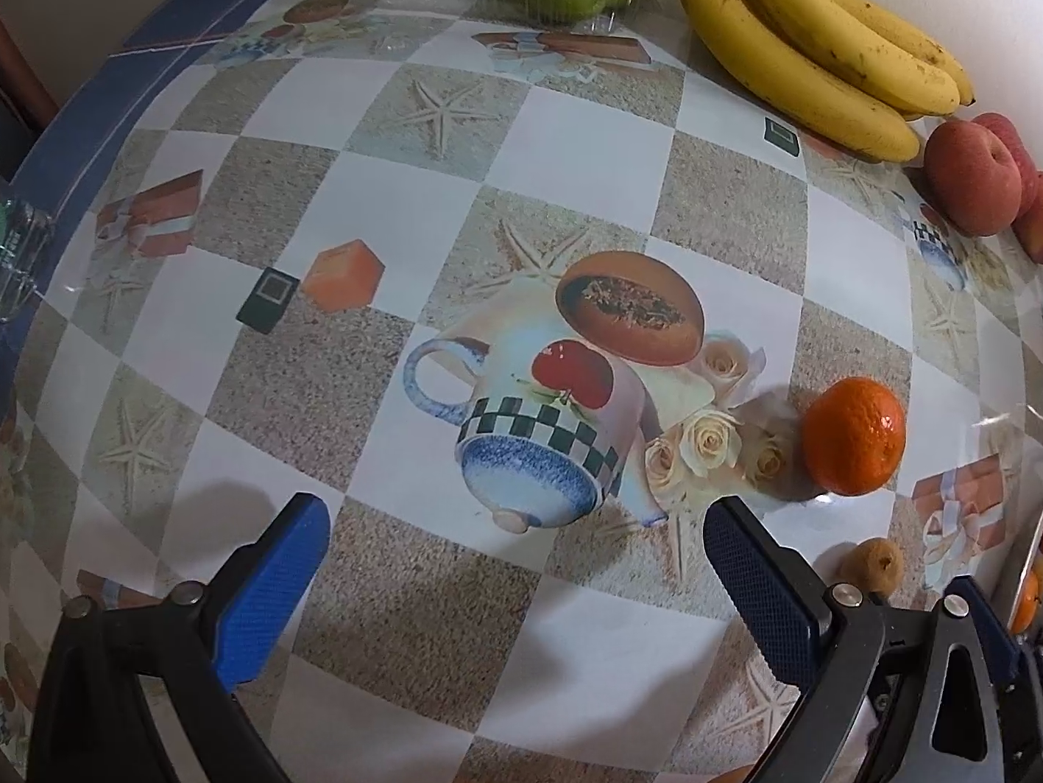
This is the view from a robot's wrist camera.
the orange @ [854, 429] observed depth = 10.7 centimetres
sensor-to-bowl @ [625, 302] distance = 15.3 centimetres
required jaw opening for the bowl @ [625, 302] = 5.4 centimetres
